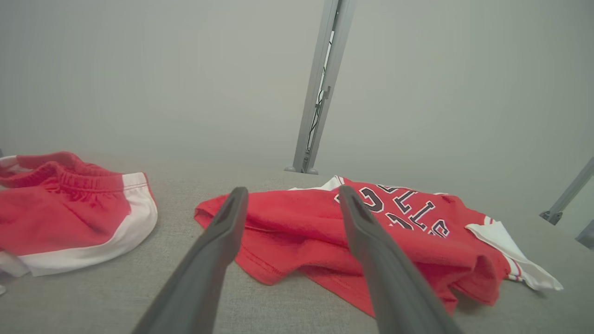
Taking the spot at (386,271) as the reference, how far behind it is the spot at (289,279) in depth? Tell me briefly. 153 mm.
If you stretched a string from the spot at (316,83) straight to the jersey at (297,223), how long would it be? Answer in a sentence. They're about 491 mm apart.
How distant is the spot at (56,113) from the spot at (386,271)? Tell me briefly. roughly 899 mm
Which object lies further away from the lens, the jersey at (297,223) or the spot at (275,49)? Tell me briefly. the spot at (275,49)
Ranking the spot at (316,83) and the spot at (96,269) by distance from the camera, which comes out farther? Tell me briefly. The spot at (316,83), by depth.
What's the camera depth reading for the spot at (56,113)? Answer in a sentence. The depth is 592 mm.
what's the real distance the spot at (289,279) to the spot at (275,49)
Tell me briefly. Around 548 mm.
